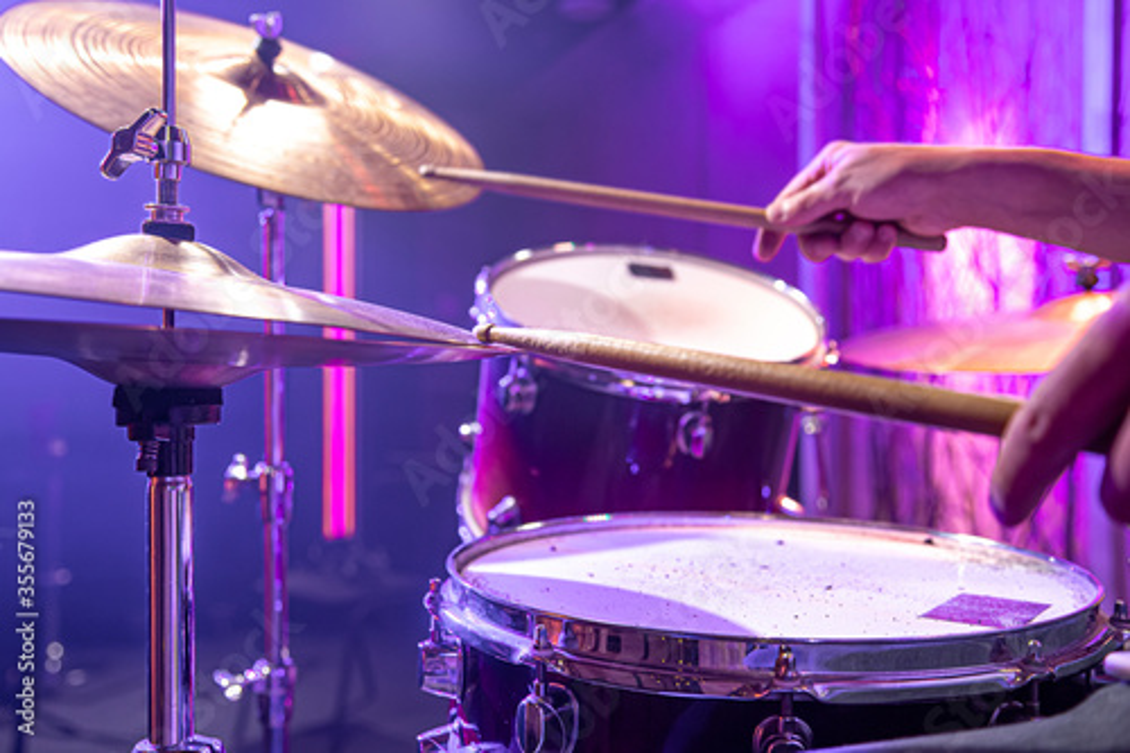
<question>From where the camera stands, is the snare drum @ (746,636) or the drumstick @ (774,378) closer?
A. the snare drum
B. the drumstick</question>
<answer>B. the drumstick</answer>
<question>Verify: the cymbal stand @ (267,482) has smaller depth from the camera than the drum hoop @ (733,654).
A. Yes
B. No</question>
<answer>B. No</answer>
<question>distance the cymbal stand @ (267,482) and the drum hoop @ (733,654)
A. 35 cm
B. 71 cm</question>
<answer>B. 71 cm</answer>
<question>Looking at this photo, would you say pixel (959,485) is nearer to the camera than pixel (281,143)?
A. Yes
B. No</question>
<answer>B. No</answer>
